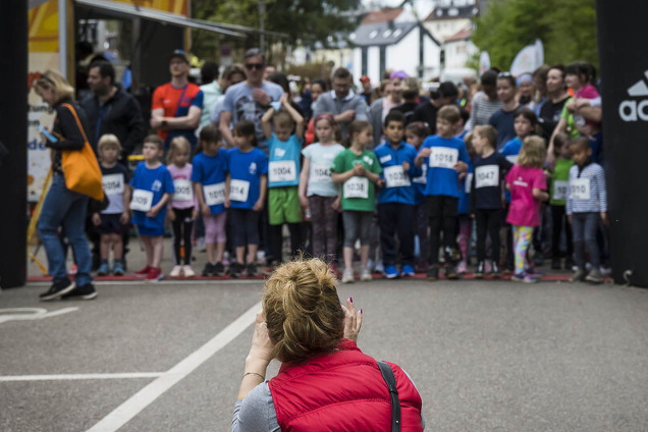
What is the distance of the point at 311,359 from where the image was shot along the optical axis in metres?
3.47

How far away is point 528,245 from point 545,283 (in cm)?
46

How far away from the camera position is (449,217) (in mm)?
12953

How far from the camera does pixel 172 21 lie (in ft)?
69.2

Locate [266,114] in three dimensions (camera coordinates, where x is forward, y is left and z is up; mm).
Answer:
(14291, 692, 1219)

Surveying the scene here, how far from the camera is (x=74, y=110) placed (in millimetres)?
11336

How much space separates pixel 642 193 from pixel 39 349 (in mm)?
5890

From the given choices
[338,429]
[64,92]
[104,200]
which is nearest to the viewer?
[338,429]

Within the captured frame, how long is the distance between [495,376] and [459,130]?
6.77 meters

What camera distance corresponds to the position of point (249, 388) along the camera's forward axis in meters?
3.60

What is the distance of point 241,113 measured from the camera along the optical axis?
14.6m

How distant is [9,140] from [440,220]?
15.2ft

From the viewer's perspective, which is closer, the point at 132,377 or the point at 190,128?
the point at 132,377

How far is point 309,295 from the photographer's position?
3410 millimetres

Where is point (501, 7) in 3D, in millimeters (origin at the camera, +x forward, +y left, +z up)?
(73906, -11095, 13003)

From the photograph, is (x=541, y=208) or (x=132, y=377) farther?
(x=541, y=208)

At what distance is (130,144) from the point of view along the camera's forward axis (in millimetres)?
14398

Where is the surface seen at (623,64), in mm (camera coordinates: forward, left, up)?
(11404, -2886, 1460)

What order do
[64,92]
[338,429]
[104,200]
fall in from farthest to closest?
[104,200]
[64,92]
[338,429]

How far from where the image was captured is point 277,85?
621 inches

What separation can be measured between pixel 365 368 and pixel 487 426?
2.95m

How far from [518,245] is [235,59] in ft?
146
